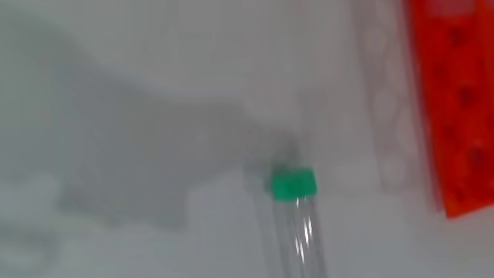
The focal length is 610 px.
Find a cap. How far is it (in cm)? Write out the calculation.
Location: (290, 184)
Edges: (269, 184), (315, 184)
Size in pixels = 315 - 269 = 46 px
Real size: about 2.1 cm
Depth = focal length * real size / size in pixels = 610 * 2.1 / 46 = 27.8 cm
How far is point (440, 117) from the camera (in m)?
0.34
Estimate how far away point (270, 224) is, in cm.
29.2
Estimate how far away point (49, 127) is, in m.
0.24
